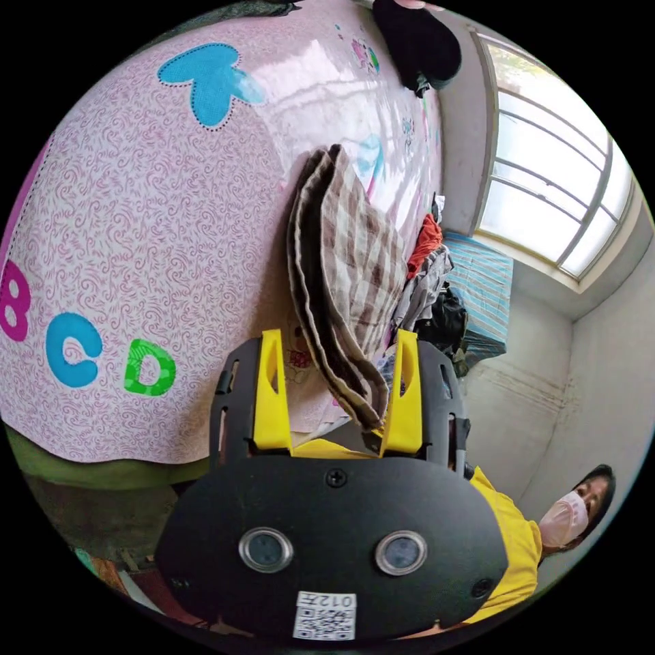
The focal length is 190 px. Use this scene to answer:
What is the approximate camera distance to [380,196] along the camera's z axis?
1.193ft

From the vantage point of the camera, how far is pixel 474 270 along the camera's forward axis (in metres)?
1.849

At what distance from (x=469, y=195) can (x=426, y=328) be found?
1.825 metres

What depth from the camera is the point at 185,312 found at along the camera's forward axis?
0.130m

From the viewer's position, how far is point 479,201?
148.0cm

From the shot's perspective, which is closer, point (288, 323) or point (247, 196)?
point (247, 196)

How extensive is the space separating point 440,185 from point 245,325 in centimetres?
219.0

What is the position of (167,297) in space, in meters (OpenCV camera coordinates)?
(-0.122, -0.027, 0.113)

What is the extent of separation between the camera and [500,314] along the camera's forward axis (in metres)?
1.628

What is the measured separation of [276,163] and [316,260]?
0.380 feet

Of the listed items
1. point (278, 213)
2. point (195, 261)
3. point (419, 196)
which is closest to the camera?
point (195, 261)

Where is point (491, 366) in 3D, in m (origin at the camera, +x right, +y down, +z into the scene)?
(2.289, 0.458, 2.107)

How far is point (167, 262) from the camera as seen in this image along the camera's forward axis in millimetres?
104

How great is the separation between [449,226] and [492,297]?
1.143 meters

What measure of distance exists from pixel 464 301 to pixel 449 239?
3.284ft

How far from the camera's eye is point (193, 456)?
5.91 inches

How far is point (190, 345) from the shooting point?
0.455ft

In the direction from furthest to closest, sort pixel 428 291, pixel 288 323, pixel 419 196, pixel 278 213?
1. pixel 428 291
2. pixel 419 196
3. pixel 288 323
4. pixel 278 213

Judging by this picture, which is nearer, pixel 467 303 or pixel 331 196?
pixel 331 196

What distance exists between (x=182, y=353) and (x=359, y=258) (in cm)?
26.8

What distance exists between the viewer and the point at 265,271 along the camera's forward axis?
7.37 inches

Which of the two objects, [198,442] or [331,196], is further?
[331,196]

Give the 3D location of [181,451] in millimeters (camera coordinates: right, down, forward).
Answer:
(-150, 119, 137)
